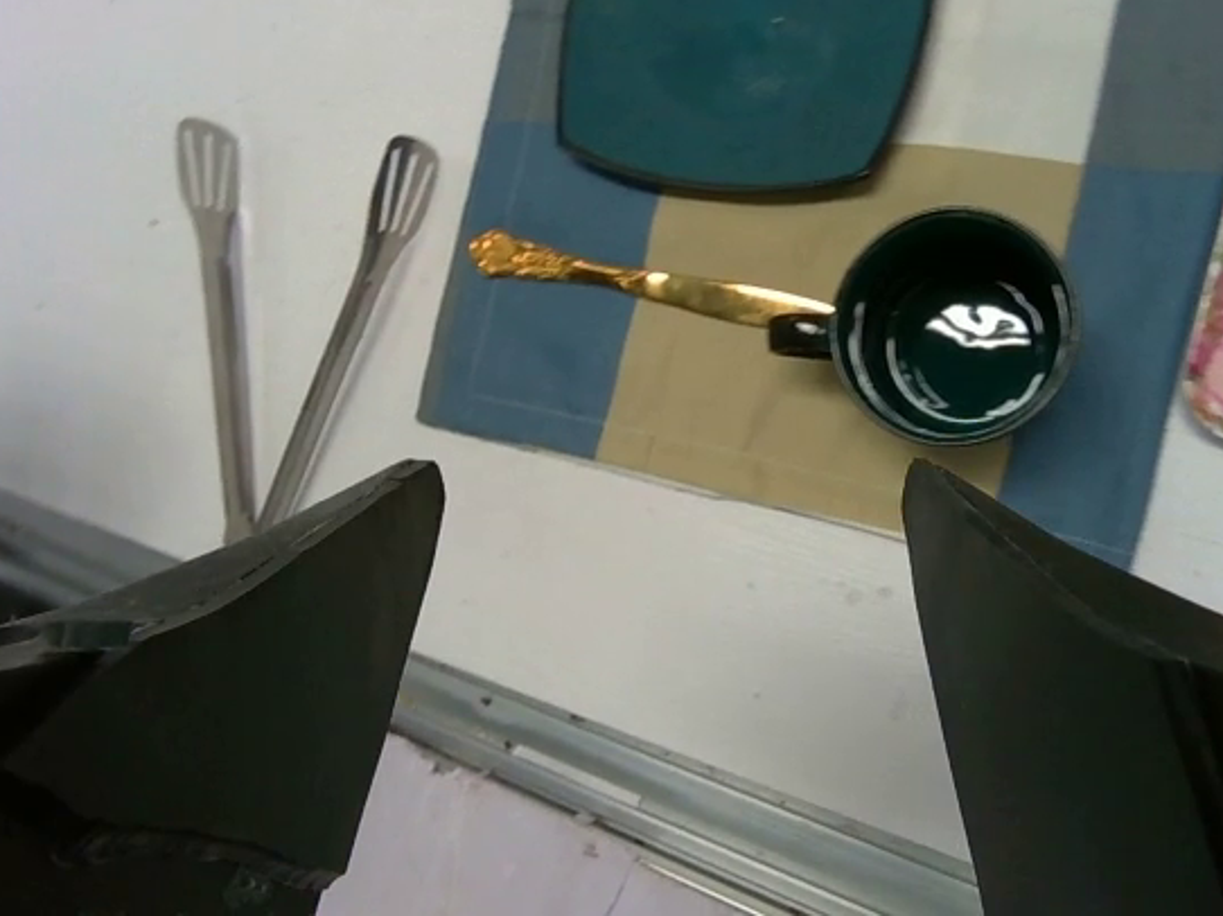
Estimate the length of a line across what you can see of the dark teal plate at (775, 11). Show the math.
Actual size ≈ 18.3 cm
Opposite edges: (569, 11), (928, 11)
Apparent size = 928 - 569 = 359 px
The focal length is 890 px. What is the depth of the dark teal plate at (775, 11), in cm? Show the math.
Depth = focal length * actual size / apparent size = 890 * 18.3 / 359 = 45.4 cm
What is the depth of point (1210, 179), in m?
0.37
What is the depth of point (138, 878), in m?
0.08
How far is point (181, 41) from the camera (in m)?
0.58
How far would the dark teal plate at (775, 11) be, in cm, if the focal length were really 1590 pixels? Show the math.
Depth = focal length * actual size / apparent size = 1590 * 18.3 / 359 = 81.1 cm
